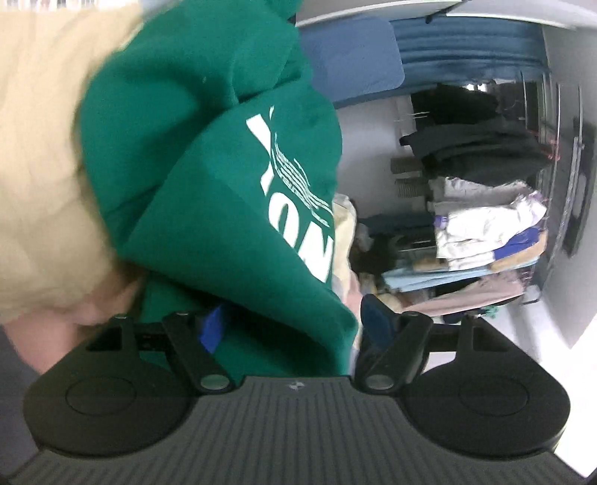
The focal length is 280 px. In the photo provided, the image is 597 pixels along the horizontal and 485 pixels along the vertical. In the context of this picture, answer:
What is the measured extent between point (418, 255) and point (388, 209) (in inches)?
30.33

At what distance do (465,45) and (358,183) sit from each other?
57.89 inches

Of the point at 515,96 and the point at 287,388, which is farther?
the point at 515,96

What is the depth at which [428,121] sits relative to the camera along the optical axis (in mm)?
1578

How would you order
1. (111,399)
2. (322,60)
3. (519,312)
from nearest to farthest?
(111,399), (322,60), (519,312)

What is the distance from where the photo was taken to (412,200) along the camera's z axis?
2237mm

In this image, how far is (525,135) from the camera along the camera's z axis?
99.0cm

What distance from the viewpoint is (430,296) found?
1.797m

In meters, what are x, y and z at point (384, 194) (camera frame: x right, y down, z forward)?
(0.738, -0.367, 2.303)

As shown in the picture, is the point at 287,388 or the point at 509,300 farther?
the point at 509,300

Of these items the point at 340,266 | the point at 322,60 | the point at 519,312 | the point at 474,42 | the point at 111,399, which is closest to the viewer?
the point at 111,399

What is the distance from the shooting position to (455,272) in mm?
1550

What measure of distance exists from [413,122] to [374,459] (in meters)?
2.195

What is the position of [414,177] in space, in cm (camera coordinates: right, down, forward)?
(79.9, -41.1, 178.3)

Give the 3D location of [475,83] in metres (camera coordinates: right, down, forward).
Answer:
(1.196, -1.034, 1.396)

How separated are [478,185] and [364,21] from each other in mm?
1112

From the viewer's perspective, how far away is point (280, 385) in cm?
6.0

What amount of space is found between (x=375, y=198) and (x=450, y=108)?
3.643ft

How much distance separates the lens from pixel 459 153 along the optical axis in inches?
43.71

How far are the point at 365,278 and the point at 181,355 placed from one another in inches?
78.57

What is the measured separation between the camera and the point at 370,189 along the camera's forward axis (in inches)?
90.96

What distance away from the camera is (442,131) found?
115.4 cm

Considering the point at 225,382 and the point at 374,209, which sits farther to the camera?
the point at 374,209
